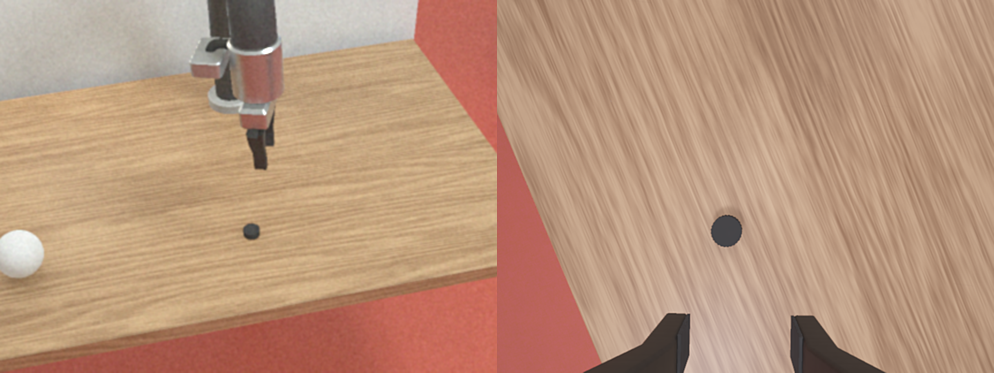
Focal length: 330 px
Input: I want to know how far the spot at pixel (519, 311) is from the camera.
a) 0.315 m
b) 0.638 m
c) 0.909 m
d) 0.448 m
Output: c
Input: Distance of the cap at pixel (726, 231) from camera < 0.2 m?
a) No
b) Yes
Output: a
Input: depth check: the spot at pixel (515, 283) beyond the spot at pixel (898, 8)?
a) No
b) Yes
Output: b
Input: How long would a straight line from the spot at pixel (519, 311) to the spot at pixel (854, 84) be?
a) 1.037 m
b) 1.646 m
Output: a
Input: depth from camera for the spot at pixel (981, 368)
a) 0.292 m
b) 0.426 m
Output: a
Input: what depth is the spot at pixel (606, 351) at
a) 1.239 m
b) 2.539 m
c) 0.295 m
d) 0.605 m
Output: c
